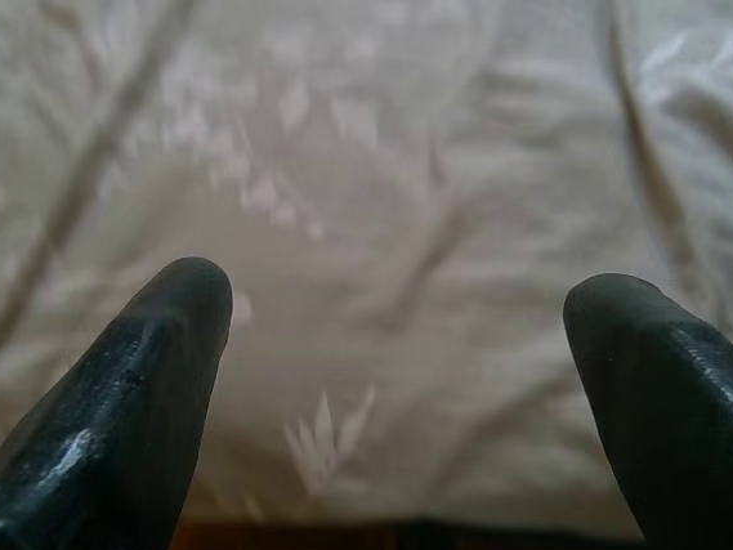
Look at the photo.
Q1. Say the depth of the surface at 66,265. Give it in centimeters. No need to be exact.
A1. ~33 centimeters

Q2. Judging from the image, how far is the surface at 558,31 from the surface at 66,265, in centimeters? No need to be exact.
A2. ~38 centimeters

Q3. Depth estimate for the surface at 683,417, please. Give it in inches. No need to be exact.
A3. ~3 inches

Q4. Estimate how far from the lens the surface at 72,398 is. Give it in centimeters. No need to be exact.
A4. ~6 centimeters

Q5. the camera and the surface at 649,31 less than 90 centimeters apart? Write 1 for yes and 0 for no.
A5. 1

